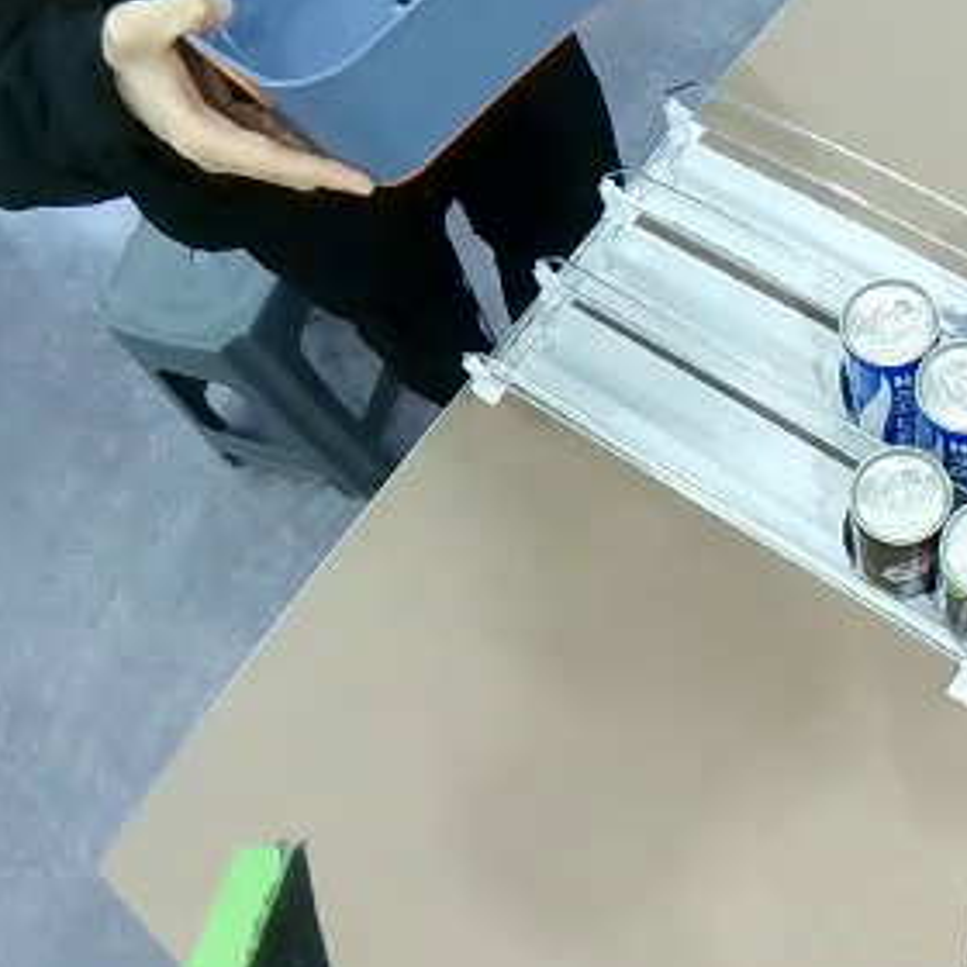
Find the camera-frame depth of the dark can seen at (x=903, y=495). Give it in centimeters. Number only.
61.2
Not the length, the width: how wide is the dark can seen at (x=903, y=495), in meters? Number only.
0.045
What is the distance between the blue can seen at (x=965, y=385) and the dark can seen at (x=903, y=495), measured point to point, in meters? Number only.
0.064
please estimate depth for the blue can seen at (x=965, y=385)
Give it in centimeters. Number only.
60.7
